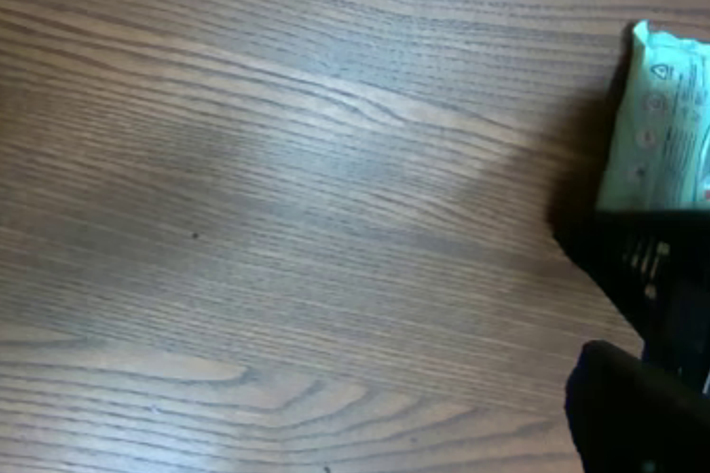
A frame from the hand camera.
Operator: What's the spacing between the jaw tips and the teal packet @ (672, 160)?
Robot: Roughly 31.8cm.
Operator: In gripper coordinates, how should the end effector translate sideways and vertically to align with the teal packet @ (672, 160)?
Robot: Right by 21.4cm, down by 7.7cm.
